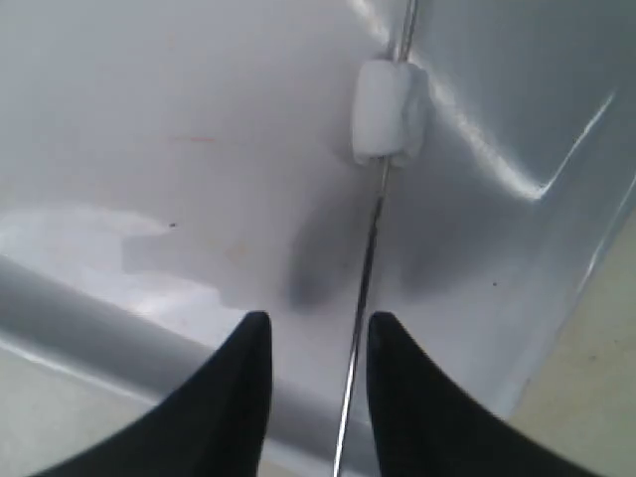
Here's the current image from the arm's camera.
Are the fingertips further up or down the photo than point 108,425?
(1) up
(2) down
(1) up
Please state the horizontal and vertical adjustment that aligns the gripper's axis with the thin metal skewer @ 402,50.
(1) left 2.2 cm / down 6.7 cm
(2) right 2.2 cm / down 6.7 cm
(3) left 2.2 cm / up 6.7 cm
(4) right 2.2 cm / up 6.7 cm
(4) right 2.2 cm / up 6.7 cm
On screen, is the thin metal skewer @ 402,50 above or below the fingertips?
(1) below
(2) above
(2) above
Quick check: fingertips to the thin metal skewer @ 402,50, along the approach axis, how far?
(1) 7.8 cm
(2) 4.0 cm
(2) 4.0 cm
